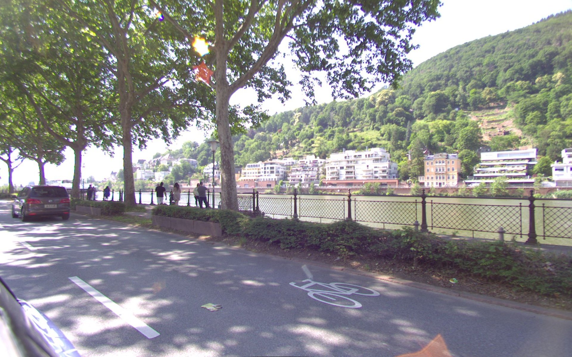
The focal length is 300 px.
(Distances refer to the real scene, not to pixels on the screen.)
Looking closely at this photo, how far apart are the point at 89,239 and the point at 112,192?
2665cm

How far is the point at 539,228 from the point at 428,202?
2.52m

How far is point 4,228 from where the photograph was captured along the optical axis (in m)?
11.2

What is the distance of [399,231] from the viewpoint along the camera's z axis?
935 centimetres

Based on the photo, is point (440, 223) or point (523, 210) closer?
point (523, 210)

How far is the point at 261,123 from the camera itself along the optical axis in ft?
72.8

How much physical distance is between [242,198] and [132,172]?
8895 mm

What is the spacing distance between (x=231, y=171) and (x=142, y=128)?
22.4 meters

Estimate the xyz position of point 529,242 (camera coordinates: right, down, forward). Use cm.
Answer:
(606, 155, 726)

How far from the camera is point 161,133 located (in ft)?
102

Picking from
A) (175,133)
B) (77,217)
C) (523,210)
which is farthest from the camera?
(175,133)

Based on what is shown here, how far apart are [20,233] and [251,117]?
14.6m

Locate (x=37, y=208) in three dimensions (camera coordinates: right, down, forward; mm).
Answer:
(-10243, 1284, 12476)

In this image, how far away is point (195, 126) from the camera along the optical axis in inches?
984

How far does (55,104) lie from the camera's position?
27794 mm

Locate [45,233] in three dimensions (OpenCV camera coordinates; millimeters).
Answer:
(-7686, 1785, 9661)

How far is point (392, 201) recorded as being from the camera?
31.0ft

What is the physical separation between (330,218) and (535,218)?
230 inches

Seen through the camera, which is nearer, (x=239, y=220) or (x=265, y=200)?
(x=239, y=220)

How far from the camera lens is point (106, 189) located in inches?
1279

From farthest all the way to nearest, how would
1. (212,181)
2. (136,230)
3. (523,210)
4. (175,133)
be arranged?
(175,133) > (212,181) > (136,230) > (523,210)

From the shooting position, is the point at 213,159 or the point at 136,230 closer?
the point at 136,230

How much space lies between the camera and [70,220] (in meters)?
13.8
